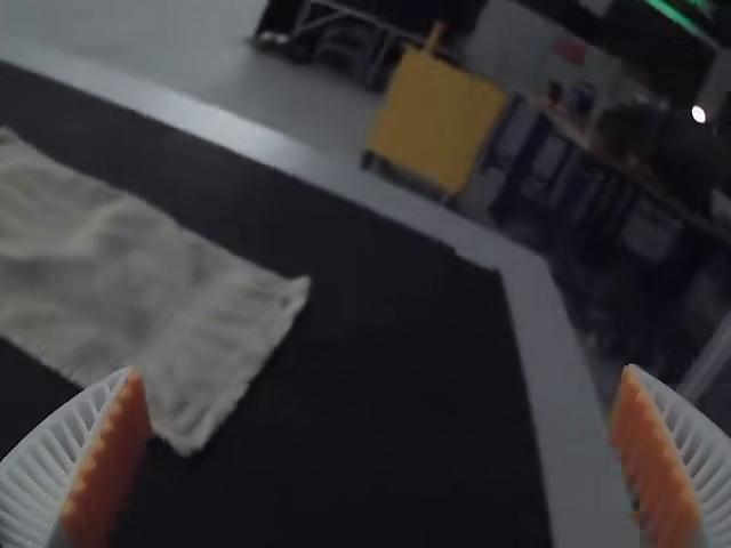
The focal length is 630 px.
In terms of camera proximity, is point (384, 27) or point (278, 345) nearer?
point (278, 345)

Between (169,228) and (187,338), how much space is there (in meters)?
0.15

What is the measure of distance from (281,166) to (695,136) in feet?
9.25

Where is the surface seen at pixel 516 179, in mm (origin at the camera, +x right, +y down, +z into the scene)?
(897, -680, 3838)

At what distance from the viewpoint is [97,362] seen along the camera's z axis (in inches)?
15.19

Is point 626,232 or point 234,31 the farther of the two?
point 234,31

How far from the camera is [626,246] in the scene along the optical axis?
357.6cm

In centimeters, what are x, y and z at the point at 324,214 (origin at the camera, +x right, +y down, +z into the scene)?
(-6.5, -9.8, 83.1)

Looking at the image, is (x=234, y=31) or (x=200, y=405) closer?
(x=200, y=405)

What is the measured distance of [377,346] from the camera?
587 mm

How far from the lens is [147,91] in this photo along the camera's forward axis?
3.300 ft

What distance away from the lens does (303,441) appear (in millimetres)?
423

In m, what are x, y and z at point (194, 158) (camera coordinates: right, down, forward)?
(-0.242, -0.175, 0.806)

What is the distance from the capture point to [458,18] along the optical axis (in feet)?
15.47

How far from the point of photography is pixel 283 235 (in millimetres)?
708

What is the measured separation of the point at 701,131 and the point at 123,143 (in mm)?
3113

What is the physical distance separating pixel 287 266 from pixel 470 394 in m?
0.23

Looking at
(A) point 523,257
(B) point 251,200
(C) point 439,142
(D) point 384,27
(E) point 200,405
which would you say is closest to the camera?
(E) point 200,405

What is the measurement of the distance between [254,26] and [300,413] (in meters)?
5.56

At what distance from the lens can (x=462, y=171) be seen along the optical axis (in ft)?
11.05

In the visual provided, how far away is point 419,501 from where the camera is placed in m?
0.42

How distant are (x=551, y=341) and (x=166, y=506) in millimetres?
594

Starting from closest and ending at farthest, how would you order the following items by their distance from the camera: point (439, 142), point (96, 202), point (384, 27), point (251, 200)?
1. point (96, 202)
2. point (251, 200)
3. point (439, 142)
4. point (384, 27)
